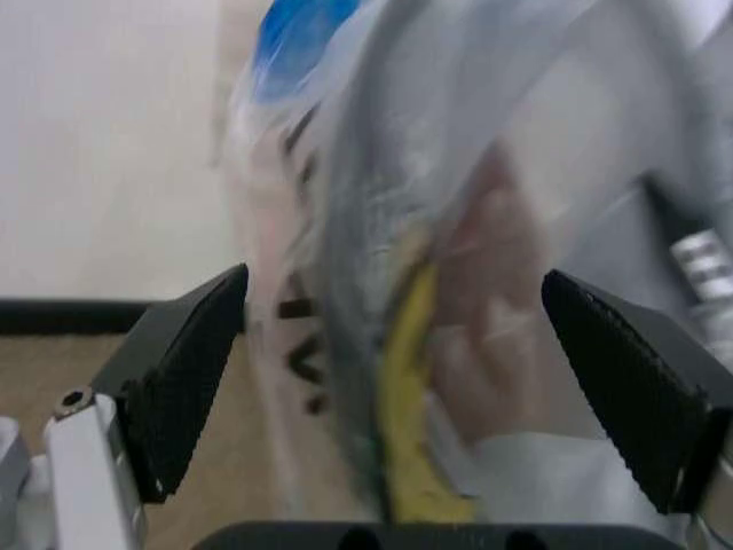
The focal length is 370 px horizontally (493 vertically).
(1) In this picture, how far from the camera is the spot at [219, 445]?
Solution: 50.4 cm
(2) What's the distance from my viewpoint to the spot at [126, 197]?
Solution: 43.4 cm
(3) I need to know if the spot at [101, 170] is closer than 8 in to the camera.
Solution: No
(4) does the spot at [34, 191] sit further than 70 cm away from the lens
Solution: No
